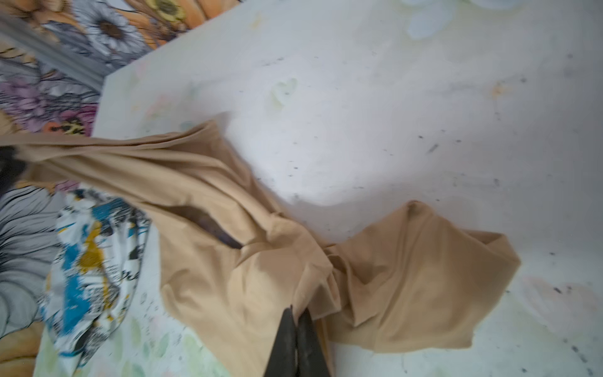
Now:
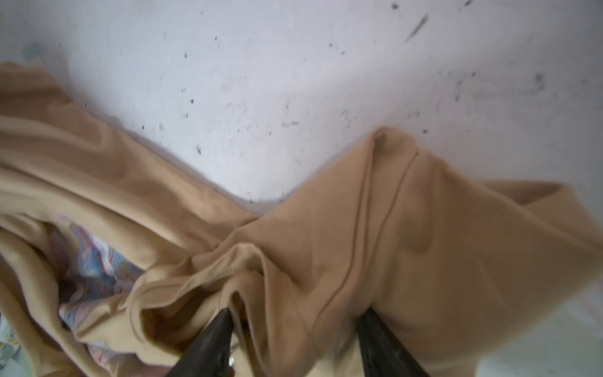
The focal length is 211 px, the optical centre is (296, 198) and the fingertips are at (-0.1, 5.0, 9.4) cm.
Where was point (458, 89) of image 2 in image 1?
[455, 181]
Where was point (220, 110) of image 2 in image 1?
[313, 175]
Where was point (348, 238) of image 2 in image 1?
[393, 254]
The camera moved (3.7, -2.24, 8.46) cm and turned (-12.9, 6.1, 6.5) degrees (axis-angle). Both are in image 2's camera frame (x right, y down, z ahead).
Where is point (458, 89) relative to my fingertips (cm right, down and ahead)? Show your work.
Same point in image 1: (455, 181)
Lens distortion: small
Corrected for the turn = (455, 181) rotated by (12.9, -6.1, -6.5) degrees = (424, 118)
Disparity in x = 424 - 458 = -34 px
Pixels from centre = 424 - 296 = 128 px
Depth = (focal length · move right - pixels from centre · move ahead) / disparity = (211 · 3.7 - 128 · 8.46) / (-34) = (780.7 - 1082.88) / (-34) = -302.18 / (-34) = 8.9 cm
Right of the camera ≈ 6.9 cm
Down from the camera ≈ -4.3 cm
Offset = (right, down, depth) - fingertips = (6.9, -4.3, 8.9) - (-0.1, 5.0, 9.4) = (7.0, -9.3, -0.5) cm
Would closing now pinch that exact spot? no
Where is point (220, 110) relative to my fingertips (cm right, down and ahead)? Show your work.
Same point in image 1: (313, 175)
Lens distortion: small
Corrected for the turn = (313, 175) rotated by (12.9, -6.1, -6.5) degrees = (285, 124)
Disparity in x = 285 - 220 = 65 px
Pixels from centre = 285 - 296 = -11 px
Depth = (focal length · move right - pixels from centre · move ahead) / disparity = (211 · 3.7 - (-11) · 8.46) / 65 = (780.7 - (-93.06)) / 65 = 873.76 / 65 = 13.4 cm
Right of the camera ≈ -4.8 cm
Down from the camera ≈ -5.2 cm
Offset = (right, down, depth) - fingertips = (-4.8, -5.2, 13.4) - (-0.1, 5.0, 9.4) = (-4.7, -10.2, 4.0) cm
Would closing now pinch that exact spot? no
